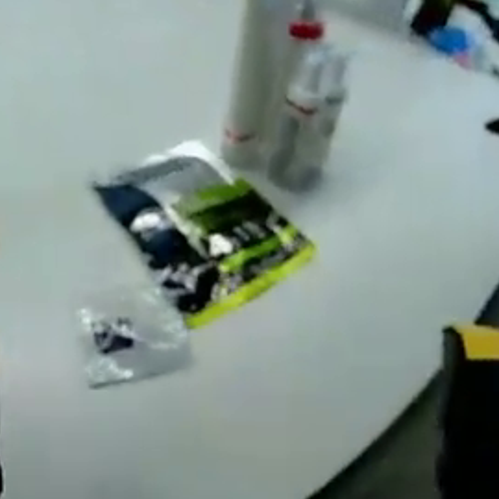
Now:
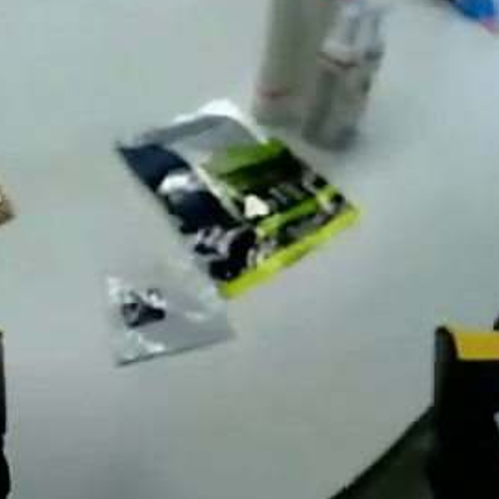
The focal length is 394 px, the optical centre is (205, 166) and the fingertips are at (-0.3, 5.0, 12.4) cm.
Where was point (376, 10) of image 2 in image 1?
[340, 56]
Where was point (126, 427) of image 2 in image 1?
[99, 446]
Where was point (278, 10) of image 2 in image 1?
[247, 55]
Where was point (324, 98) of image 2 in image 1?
[288, 142]
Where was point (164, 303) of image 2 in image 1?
[133, 333]
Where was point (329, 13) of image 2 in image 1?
[295, 61]
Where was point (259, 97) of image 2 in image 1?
[228, 138]
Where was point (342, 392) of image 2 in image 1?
[301, 417]
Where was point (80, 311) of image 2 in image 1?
[56, 337]
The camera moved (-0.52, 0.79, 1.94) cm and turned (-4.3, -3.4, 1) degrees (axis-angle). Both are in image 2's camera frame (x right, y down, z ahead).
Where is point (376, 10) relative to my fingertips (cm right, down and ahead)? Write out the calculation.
Match in image 1: (340, 56)
Lens distortion: too large to triangulate
Estimated depth ≈ 26.5 cm
Right of the camera ≈ 13.1 cm
Down from the camera ≈ -12.0 cm
Offset = (right, down, depth) - fingertips = (13.1, -12.0, 26.5) - (-0.3, 5.0, 12.4) = (13.4, -17.0, 14.1) cm
Between the fingers? no
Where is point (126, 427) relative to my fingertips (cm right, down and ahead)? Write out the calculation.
Match in image 1: (99, 446)
Lens distortion: too large to triangulate
Estimated depth ≈ 15.8 cm
Right of the camera ≈ -3.9 cm
Down from the camera ≈ 12.7 cm
Offset = (right, down, depth) - fingertips = (-3.9, 12.7, 15.8) - (-0.3, 5.0, 12.4) = (-3.6, 7.7, 3.4) cm
Between the fingers? no
